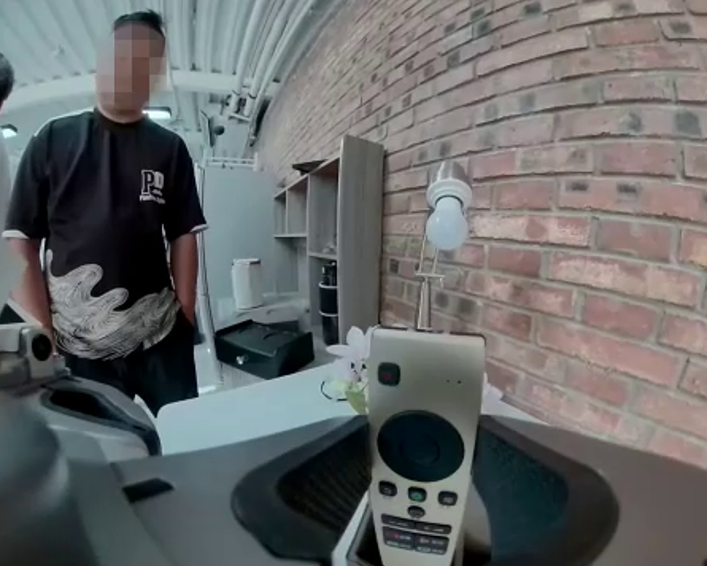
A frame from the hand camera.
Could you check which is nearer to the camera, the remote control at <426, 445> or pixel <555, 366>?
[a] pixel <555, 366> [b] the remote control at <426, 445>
b

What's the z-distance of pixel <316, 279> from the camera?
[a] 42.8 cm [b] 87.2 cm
b

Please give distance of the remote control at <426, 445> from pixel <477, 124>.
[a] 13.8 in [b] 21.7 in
b

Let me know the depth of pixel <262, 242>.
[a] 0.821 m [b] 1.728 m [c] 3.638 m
b

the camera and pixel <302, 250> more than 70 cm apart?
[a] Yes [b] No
a

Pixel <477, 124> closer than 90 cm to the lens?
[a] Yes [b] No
a

